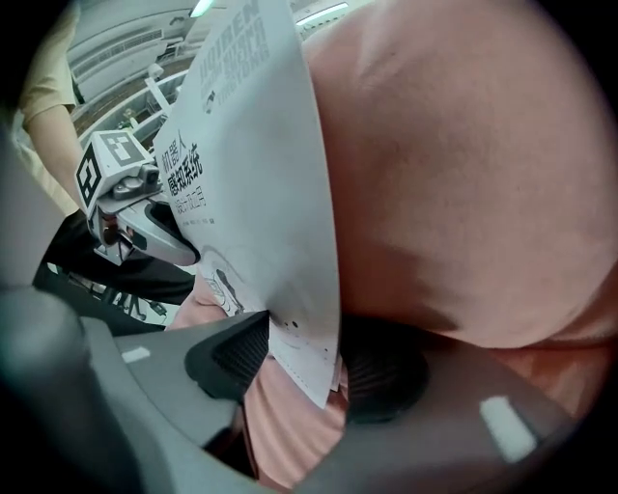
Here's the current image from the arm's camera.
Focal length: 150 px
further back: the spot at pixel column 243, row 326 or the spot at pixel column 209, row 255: The spot at pixel column 209, row 255
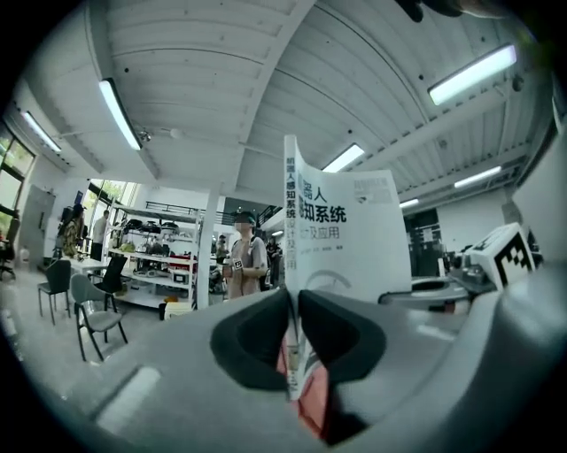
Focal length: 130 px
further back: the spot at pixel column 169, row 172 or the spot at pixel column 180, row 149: The spot at pixel column 169, row 172
